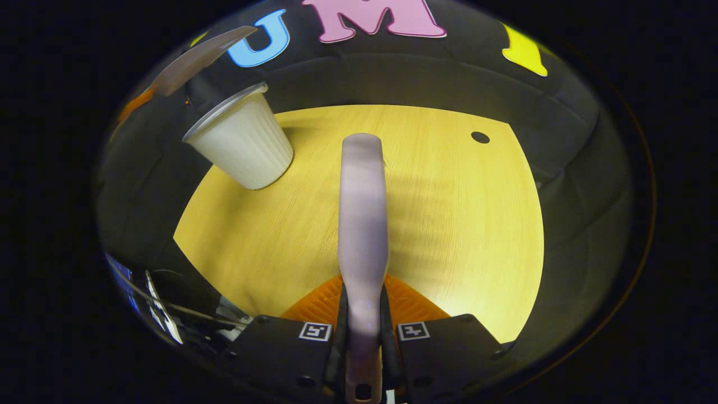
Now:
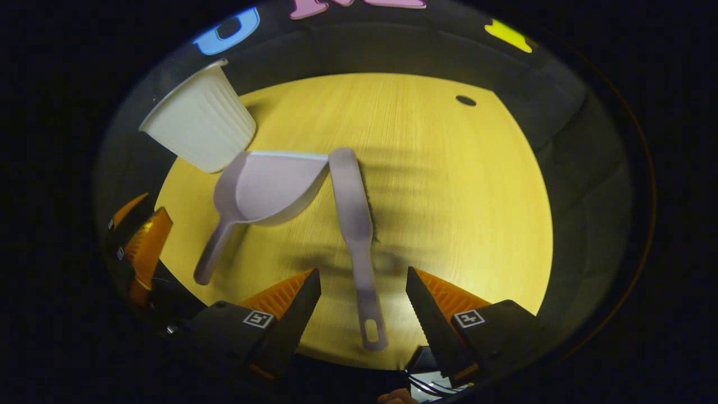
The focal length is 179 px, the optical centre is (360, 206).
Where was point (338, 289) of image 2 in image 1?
hidden
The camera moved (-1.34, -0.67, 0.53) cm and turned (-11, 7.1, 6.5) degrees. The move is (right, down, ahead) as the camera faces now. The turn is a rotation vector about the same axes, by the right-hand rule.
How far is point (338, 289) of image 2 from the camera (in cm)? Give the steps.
Same point in image 1: hidden, so can't triangulate
Estimated depth ~ 18.4 cm
